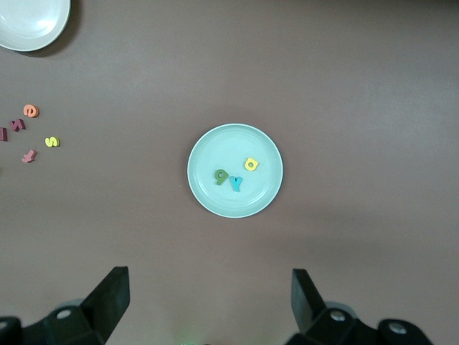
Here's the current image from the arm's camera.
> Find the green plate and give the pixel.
(212,198)
